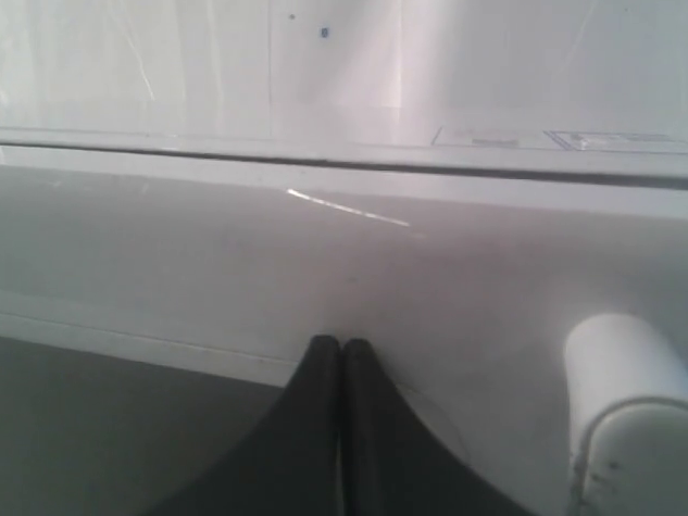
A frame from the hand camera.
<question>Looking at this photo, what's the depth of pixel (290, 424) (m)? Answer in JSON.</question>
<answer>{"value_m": 0.081}</answer>
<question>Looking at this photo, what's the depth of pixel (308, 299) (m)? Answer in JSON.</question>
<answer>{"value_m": 0.116}</answer>
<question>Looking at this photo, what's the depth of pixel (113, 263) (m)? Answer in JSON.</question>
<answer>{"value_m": 0.129}</answer>
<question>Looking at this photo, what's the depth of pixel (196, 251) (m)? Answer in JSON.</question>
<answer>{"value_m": 0.121}</answer>
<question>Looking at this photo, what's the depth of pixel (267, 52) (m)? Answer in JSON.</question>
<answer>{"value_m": 0.130}</answer>
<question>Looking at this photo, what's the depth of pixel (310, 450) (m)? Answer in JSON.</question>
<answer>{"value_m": 0.074}</answer>
